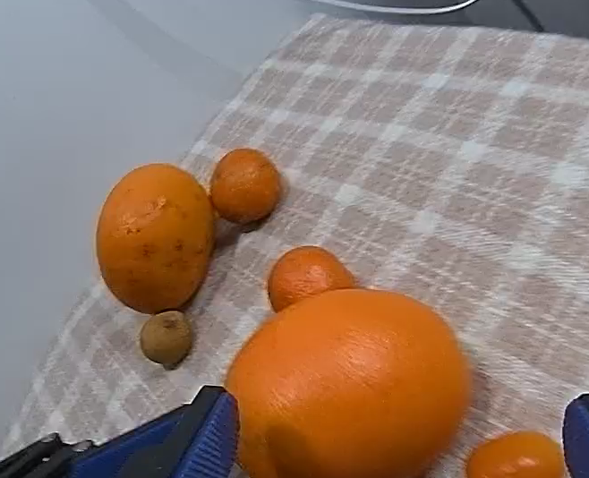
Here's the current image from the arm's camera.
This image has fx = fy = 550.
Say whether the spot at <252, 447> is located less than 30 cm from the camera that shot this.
yep
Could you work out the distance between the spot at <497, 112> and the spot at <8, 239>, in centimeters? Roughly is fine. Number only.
30
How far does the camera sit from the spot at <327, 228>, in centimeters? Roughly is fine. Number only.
26
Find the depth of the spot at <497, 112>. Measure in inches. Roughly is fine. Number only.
9
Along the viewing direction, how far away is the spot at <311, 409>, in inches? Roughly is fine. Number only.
5
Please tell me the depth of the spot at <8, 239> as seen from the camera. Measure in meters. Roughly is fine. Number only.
0.33
